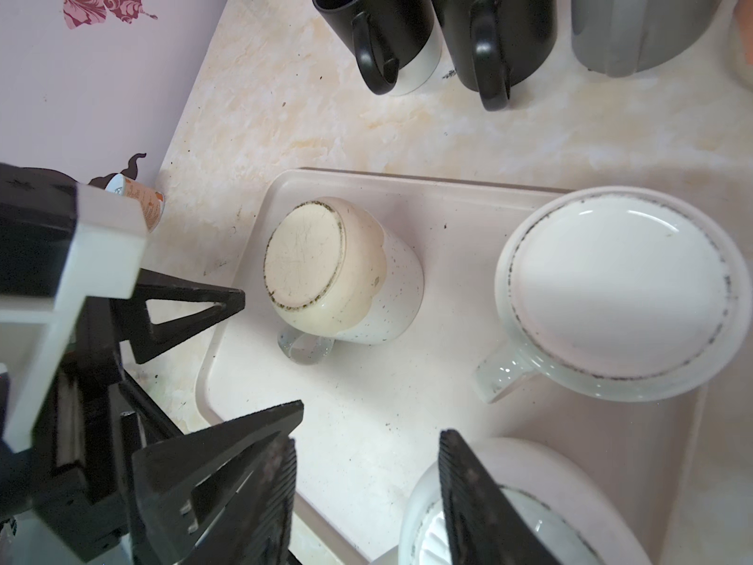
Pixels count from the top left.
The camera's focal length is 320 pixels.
### Gripper pointing at the white mug at (624, 283) with under 5 centimeters of offset from its axis? True or false?
False.

### fingertips to the beige tray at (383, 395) under 11 centimeters? True or false?
False.

